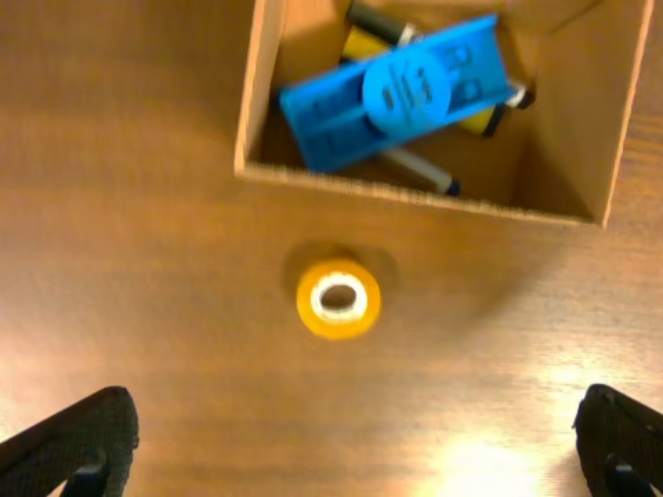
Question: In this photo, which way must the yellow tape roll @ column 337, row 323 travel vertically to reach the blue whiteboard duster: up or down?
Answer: Up.

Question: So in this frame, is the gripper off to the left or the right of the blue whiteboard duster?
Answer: Left.

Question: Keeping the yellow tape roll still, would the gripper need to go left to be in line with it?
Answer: Yes.

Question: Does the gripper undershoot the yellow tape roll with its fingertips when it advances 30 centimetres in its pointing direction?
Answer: No.

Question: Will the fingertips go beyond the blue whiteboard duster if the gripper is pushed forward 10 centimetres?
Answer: No.

